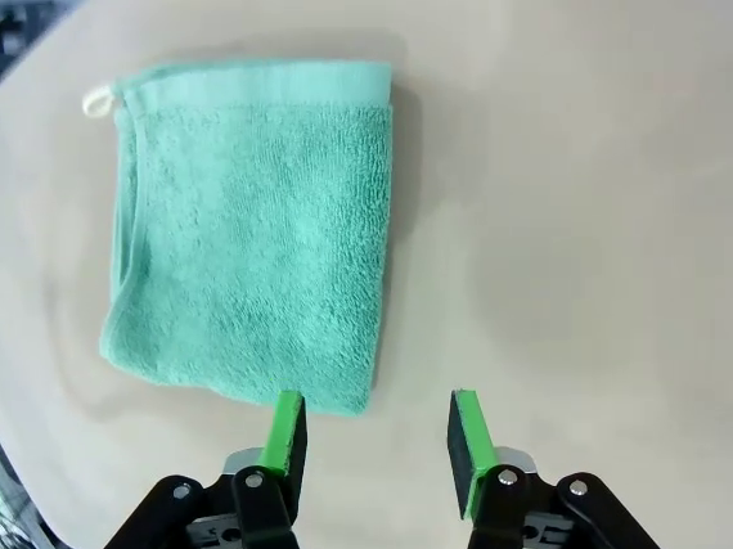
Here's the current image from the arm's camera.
Quick check: how far is the surface at (329, 342) from the surface at (399, 242)? Give it in m. Answer: 0.061m
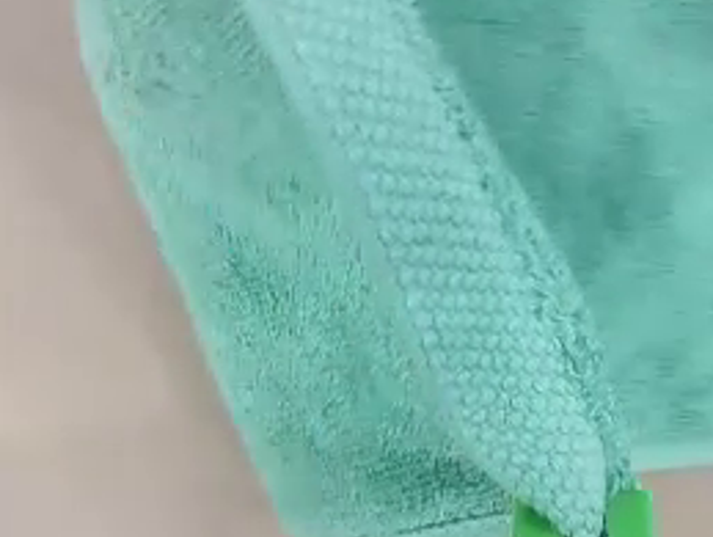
Quick check: how far is the surface at (708, 296) from the surface at (551, 50)? Give it in m. Answer: 0.066m
